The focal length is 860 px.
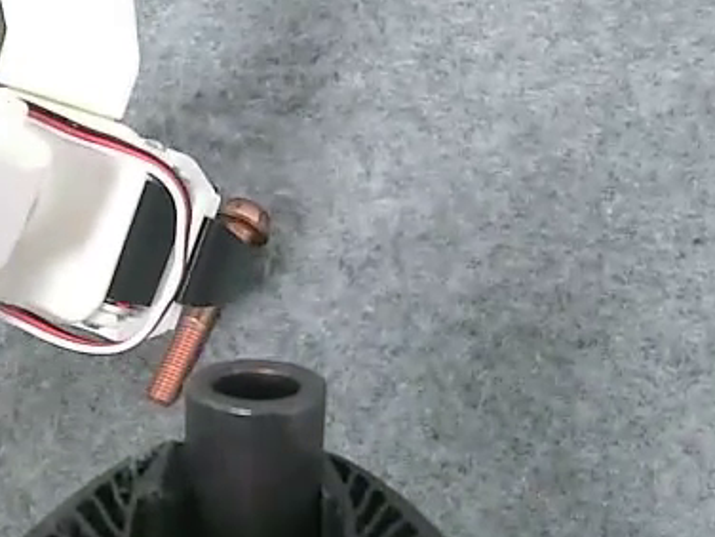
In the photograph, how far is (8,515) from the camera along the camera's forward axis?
264 millimetres

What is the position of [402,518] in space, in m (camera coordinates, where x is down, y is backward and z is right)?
(0.033, -0.110, 0.006)

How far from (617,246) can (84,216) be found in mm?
184

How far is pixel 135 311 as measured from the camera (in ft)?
0.708

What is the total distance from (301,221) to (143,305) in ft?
0.336

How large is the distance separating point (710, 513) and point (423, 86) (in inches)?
7.03

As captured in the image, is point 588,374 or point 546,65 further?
point 546,65

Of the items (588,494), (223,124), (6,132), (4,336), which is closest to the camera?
(6,132)

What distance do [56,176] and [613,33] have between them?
0.751ft

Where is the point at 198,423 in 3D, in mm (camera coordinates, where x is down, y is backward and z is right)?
(21, -116, -22)

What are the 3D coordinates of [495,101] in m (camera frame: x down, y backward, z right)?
(-0.062, -0.329, 0.051)

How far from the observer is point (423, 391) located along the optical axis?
0.920 ft

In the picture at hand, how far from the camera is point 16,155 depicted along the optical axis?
17.6 cm

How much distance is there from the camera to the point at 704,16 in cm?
34.4

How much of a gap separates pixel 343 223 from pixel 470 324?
0.191 feet

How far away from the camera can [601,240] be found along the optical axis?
11.94 inches

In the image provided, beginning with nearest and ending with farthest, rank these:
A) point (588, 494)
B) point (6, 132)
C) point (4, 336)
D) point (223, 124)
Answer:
point (6, 132), point (588, 494), point (4, 336), point (223, 124)

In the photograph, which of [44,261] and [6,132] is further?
[44,261]

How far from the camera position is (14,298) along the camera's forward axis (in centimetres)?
20.4

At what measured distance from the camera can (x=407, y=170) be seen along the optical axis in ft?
1.040

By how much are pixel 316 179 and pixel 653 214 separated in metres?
0.118

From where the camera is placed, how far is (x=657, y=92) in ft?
1.080

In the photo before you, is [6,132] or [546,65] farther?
[546,65]
